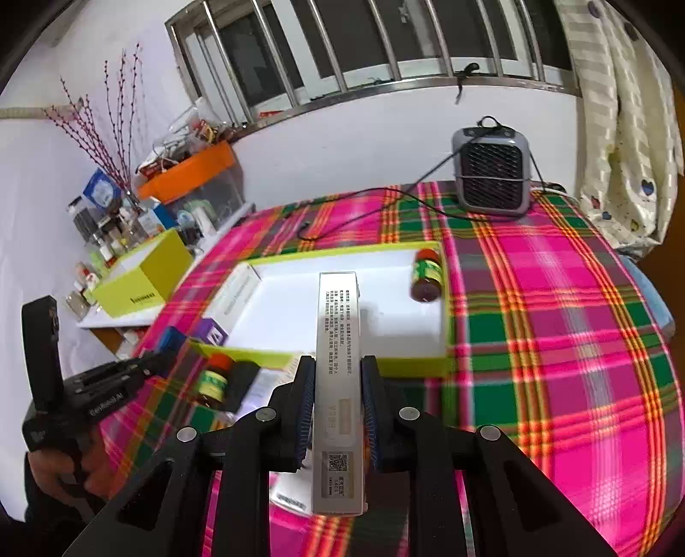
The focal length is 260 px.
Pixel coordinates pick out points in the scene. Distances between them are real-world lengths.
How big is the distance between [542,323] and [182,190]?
0.738m

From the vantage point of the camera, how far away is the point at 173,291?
0.463 metres

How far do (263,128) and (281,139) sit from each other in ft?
0.204

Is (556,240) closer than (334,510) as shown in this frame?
No

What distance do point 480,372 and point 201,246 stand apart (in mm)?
639

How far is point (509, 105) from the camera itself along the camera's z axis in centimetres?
43.7

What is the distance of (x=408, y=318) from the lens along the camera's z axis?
251mm

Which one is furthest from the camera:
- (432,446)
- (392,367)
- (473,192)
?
(473,192)

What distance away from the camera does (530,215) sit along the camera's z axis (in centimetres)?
31.8

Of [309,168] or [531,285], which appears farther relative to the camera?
[309,168]

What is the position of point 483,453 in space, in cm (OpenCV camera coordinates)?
(4.1, 4.5, 5.7)

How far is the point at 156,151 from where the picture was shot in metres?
0.472

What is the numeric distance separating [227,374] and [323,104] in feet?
2.132

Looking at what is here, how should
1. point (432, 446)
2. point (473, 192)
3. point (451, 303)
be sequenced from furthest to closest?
1. point (473, 192)
2. point (451, 303)
3. point (432, 446)

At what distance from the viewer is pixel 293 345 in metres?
0.269

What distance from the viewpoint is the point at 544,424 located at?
5.36 inches

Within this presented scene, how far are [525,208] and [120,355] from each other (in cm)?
131.7

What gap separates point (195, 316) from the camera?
1.211ft

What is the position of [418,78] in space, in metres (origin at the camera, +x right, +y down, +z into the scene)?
(0.194, -0.539, 0.471)

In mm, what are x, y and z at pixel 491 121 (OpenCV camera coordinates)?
(382, -440, 480)

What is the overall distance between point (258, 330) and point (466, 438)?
0.882 feet

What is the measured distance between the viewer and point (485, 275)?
263 mm

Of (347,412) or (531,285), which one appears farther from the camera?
(531,285)
